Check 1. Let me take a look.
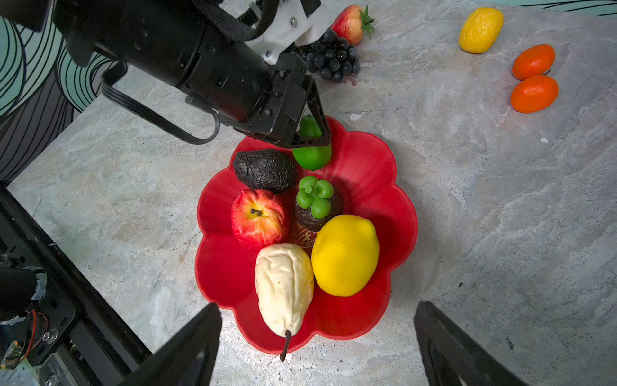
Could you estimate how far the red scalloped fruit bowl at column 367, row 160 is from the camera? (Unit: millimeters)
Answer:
273 mm
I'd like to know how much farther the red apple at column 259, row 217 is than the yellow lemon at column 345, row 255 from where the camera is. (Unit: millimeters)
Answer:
34 mm
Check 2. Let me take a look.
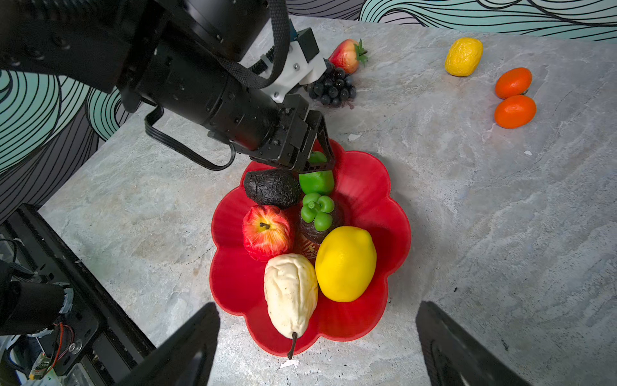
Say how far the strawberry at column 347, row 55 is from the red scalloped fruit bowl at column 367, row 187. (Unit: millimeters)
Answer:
257 mm
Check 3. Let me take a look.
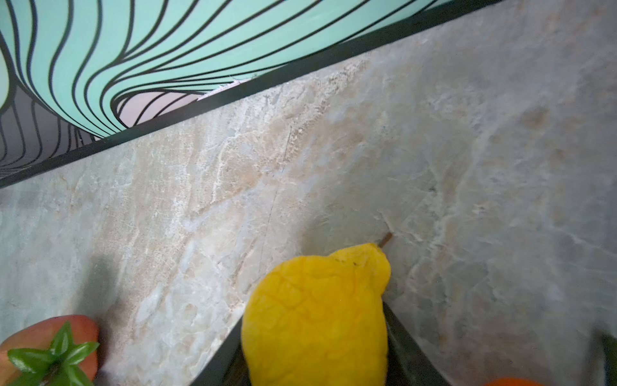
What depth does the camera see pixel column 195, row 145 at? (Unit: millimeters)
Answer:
160 mm
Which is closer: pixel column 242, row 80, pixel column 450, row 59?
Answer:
Pixel column 450, row 59
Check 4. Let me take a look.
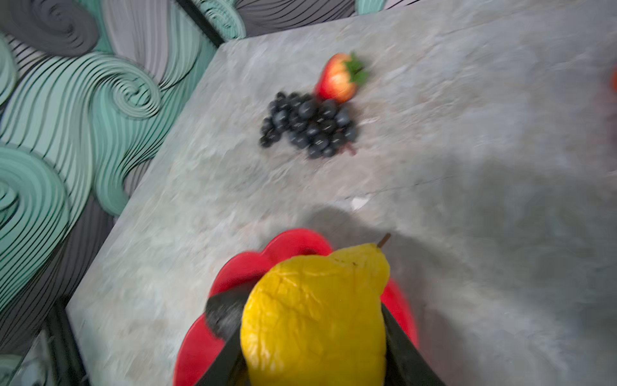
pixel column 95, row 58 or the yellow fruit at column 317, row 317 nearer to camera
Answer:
The yellow fruit at column 317, row 317
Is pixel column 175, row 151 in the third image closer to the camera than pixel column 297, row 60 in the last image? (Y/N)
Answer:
Y
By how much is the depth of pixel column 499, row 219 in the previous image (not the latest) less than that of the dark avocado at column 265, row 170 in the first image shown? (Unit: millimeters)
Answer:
178 mm
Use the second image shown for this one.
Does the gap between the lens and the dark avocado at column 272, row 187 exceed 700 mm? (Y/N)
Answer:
N
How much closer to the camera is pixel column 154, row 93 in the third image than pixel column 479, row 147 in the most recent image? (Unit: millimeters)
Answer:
35 mm
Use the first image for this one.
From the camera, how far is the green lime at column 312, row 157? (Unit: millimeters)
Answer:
258 mm
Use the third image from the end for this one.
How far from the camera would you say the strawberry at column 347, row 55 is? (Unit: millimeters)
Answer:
407 mm
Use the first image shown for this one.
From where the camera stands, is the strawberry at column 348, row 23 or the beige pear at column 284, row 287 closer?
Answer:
The beige pear
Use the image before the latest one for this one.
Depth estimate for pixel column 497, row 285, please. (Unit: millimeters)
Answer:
83 mm
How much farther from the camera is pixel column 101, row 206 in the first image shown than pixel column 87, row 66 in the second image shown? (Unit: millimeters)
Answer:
240 mm
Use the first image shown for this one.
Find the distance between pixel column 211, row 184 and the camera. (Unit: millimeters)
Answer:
280 mm
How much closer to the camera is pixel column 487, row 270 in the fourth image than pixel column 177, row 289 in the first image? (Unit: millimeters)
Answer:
105 mm
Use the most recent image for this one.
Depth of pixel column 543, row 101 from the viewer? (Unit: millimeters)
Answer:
208 mm
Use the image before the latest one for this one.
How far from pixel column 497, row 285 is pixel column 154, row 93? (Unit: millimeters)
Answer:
256 mm
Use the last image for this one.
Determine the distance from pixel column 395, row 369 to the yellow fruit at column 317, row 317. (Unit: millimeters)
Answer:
28 mm
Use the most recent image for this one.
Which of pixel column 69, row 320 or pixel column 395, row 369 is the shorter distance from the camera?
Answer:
Pixel column 395, row 369
